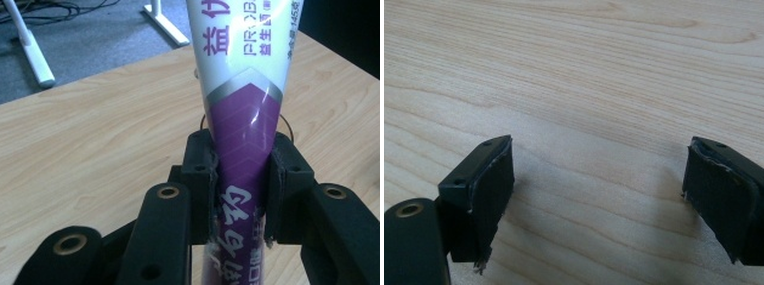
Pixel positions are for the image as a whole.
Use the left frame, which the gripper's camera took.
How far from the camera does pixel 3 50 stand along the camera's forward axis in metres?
1.445

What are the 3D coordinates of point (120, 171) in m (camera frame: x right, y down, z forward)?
(-0.077, 0.033, 0.305)

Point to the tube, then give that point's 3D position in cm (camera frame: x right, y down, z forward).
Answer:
(239, 119), at (1.6, -0.7, 8.2)

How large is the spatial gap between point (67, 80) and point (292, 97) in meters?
1.210

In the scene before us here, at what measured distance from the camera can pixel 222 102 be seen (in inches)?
3.22

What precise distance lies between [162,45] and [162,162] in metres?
1.362

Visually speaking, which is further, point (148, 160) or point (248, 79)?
point (148, 160)

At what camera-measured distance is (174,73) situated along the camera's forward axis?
0.422m

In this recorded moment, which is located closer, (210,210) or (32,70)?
(210,210)

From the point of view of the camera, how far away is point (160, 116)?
0.362 metres

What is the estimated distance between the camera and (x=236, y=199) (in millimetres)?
87

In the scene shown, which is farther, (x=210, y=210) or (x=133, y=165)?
(x=133, y=165)

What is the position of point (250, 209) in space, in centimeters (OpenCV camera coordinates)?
(2.1, 2.2, 8.7)

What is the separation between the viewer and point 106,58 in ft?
4.725

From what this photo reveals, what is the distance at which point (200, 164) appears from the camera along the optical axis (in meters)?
0.081

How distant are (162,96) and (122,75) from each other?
7.6cm

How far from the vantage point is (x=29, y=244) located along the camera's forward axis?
0.253 meters

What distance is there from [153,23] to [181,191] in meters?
1.800
